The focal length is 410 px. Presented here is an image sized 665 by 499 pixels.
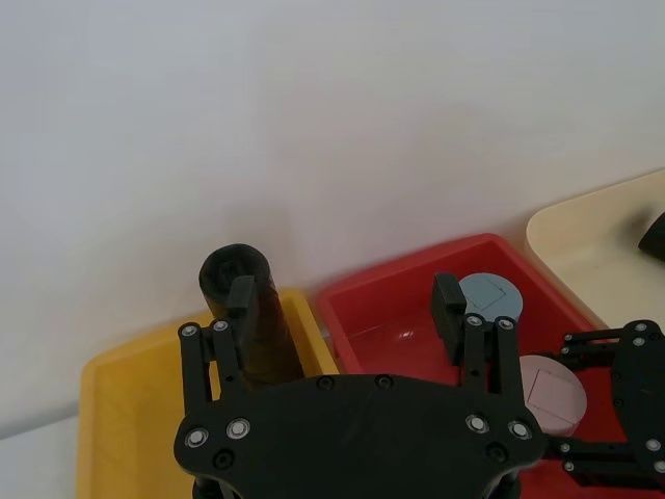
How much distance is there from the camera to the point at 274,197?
288mm

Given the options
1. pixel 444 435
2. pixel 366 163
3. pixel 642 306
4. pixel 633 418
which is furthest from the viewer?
pixel 642 306

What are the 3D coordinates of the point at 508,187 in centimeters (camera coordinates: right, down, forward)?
(15.8, -5.6, 36.4)

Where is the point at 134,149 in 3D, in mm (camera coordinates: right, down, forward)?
(-113, -58, 234)

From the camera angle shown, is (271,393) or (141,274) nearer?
(271,393)

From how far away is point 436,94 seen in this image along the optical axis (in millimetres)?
280

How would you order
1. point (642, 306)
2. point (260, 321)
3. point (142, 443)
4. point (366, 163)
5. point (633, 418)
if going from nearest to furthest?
point (633, 418) < point (260, 321) < point (366, 163) < point (142, 443) < point (642, 306)

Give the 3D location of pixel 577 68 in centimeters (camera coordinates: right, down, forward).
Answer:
(18.8, -14.0, 31.0)

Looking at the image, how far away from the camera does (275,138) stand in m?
0.257

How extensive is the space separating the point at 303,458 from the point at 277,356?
8.06 inches

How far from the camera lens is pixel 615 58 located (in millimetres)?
318

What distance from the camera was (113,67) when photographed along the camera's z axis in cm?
20.5

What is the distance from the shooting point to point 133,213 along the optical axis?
266mm

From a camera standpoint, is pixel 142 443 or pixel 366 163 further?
pixel 142 443

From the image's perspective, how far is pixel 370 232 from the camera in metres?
0.338

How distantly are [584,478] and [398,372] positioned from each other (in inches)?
6.90

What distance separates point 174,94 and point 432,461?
0.217m

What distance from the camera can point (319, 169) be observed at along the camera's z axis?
11.14 inches

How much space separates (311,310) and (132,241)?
16.2cm

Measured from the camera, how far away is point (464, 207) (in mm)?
357

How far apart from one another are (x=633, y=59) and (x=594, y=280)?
0.215 metres

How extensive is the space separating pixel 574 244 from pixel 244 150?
0.361m

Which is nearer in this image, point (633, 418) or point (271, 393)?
point (271, 393)
